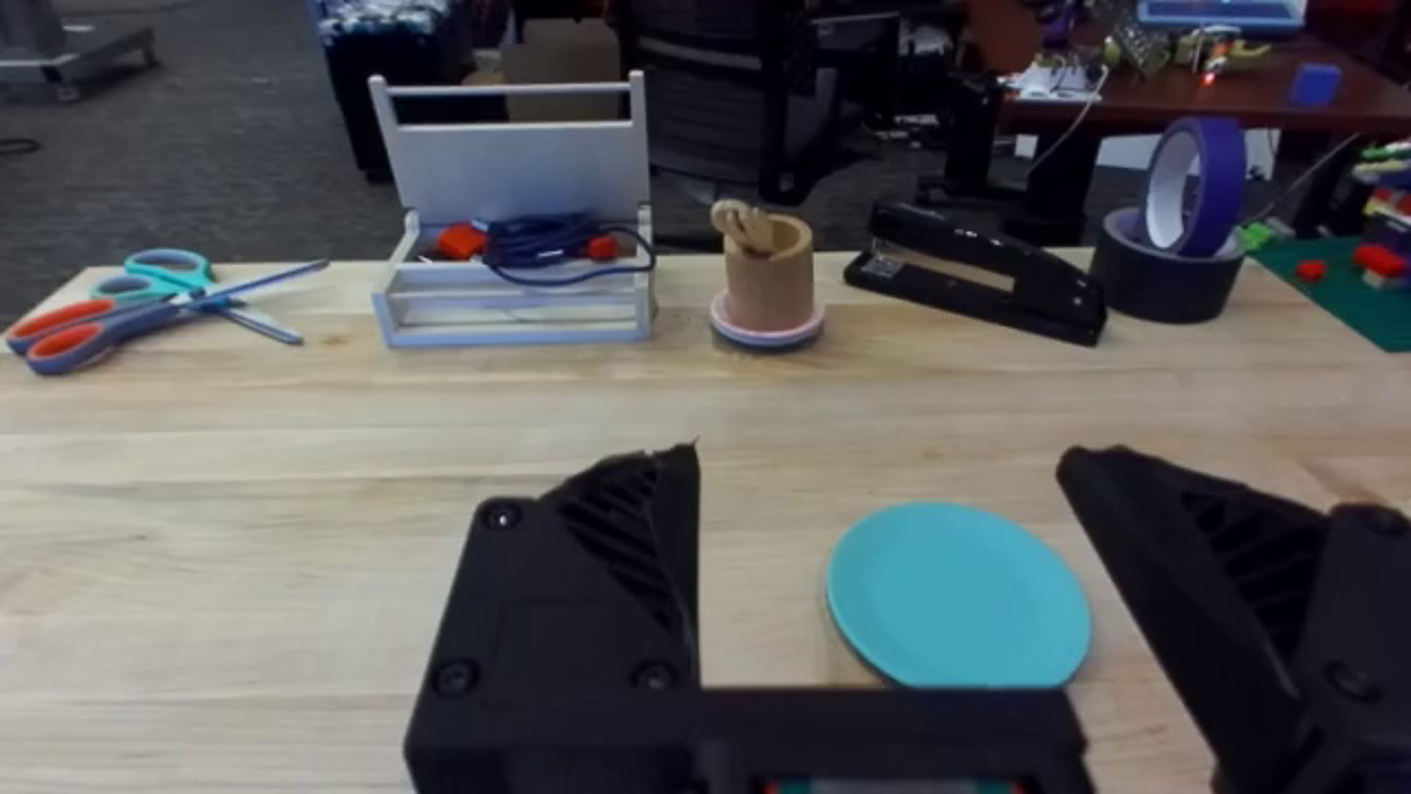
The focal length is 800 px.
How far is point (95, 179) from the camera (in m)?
3.298
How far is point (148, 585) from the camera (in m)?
0.386
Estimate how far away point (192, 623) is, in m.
0.369
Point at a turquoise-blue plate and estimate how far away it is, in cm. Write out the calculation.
Position in the image: (957, 605)
Edge pixels: (827, 595), (1083, 595)
Apparent size = 1083 - 827 = 256 px
Real size ≈ 11.5 cm
Depth = focal length × real size / apparent size = 800 × 11.5 / 256 = 35.9 cm
